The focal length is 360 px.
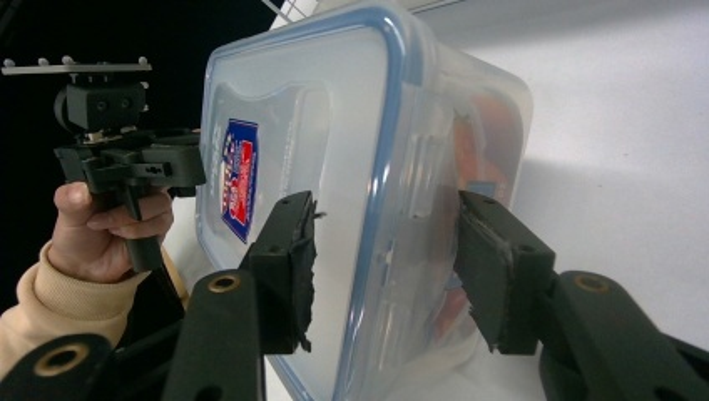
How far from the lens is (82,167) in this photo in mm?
222

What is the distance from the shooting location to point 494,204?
9.5 centimetres

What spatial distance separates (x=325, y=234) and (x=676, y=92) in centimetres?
13.7

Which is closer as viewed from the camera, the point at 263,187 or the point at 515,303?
the point at 515,303

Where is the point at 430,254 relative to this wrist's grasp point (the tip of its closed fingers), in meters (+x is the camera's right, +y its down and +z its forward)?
(0.012, 0.008, -0.015)

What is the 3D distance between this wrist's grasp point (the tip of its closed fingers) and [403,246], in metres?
0.023

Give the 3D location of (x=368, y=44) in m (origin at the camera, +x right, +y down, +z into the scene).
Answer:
(0.004, -0.040, 0.093)

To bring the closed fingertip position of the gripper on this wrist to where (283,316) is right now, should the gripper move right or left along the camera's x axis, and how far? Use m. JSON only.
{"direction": "left", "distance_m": 0.023}

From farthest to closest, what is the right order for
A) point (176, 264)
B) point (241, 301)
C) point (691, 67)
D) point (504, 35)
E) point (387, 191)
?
point (176, 264)
point (504, 35)
point (691, 67)
point (387, 191)
point (241, 301)

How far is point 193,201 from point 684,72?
488mm

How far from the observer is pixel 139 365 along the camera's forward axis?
6.0 centimetres

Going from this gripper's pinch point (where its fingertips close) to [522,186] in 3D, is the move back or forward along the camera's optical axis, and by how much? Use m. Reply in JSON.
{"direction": "forward", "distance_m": 0.048}

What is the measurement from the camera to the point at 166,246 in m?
0.487

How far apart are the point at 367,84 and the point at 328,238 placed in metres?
0.046

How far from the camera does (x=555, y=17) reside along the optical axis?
180 millimetres

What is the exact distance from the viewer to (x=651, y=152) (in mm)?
130

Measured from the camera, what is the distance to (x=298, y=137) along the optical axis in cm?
14.9

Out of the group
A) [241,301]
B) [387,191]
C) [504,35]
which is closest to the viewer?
[241,301]

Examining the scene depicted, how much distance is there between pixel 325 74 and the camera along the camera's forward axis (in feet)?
0.398

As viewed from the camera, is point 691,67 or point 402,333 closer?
point 402,333

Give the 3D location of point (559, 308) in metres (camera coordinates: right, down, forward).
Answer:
(0.037, 0.020, 0.065)

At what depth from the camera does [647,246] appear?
0.121m

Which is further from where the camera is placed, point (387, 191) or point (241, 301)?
point (387, 191)

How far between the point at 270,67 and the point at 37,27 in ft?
3.703

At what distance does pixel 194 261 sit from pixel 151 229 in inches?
5.46

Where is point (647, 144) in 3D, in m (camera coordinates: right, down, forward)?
(0.107, -0.020, 0.132)

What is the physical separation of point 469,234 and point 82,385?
0.080 metres
